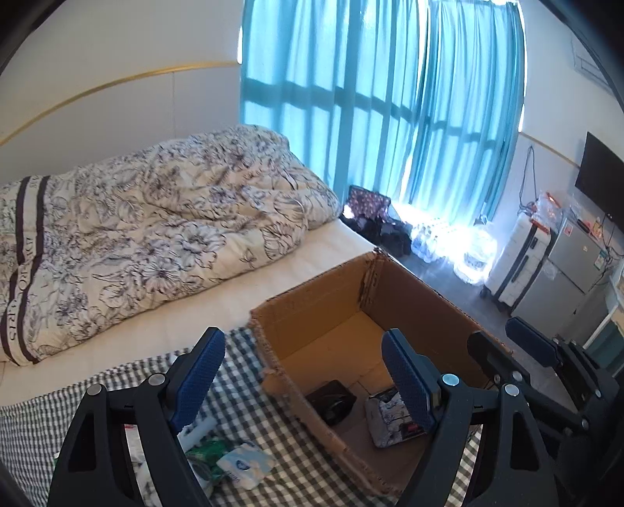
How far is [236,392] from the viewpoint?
1.062 feet

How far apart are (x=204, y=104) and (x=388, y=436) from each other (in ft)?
4.321

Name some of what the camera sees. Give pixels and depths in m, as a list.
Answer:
- open cardboard box (312, 308): 0.342 m
- floral quilt (156, 234): 0.508 m
- blue-white tissue packet (246, 466): 0.195 m
- green packet (207, 460): 0.213 m
- checked cloth (250, 413): 0.298 m
- floral tissue pack (390, 425): 0.259 m

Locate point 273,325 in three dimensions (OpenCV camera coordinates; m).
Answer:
(-0.038, 0.076, 0.307)

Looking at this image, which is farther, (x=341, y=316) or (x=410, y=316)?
(x=341, y=316)

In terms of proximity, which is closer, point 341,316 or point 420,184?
point 341,316

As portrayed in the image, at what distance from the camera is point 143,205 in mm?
579

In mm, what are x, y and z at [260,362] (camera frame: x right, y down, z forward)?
(-69, 157, 372)

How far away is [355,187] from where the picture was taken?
6.228 feet

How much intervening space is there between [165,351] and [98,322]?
0.572ft

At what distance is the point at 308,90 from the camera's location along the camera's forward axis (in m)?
1.143

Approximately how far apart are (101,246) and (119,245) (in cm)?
7.7

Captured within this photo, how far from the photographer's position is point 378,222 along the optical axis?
170.9 cm

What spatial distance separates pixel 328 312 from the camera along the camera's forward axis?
0.375 meters

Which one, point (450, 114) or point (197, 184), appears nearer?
point (197, 184)

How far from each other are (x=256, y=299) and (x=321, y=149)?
1321mm

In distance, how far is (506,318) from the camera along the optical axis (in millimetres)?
1193

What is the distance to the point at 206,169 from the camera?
23.68 inches
